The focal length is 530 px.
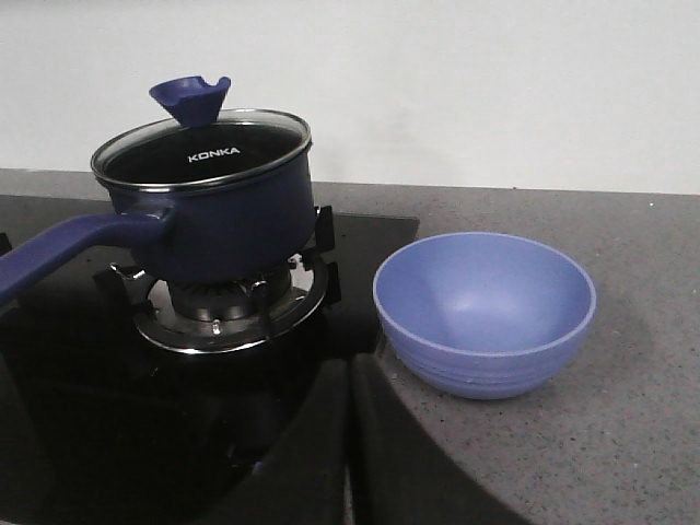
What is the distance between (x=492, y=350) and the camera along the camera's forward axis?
1.337ft

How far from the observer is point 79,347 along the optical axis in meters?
0.459

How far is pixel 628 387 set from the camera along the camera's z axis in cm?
37.7

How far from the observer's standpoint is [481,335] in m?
0.422

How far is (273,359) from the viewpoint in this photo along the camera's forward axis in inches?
16.77

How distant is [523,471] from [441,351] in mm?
91

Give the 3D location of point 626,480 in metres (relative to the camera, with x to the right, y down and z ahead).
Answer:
(0.159, 0.134, 0.316)

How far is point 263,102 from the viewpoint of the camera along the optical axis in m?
0.694

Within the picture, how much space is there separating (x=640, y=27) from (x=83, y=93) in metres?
0.703

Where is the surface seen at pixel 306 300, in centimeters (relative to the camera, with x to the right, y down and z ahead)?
(-4.2, 4.4, 47.7)

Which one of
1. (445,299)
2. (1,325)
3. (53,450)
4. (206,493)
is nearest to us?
(206,493)

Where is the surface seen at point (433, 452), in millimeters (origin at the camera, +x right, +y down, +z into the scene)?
(11, 29, 78)

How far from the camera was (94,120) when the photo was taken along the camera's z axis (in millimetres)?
776

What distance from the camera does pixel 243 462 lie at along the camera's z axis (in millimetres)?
345

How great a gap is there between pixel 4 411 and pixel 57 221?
339 mm

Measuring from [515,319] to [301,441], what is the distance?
0.369 m

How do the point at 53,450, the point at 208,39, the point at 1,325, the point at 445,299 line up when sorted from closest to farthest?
the point at 53,450
the point at 445,299
the point at 1,325
the point at 208,39

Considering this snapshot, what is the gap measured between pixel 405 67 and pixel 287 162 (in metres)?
0.295

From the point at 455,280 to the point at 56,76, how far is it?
64.6 centimetres

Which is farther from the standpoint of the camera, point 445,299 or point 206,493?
point 445,299

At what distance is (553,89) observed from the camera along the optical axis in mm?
601

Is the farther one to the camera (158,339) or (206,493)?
(158,339)

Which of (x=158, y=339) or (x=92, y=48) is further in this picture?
(x=92, y=48)
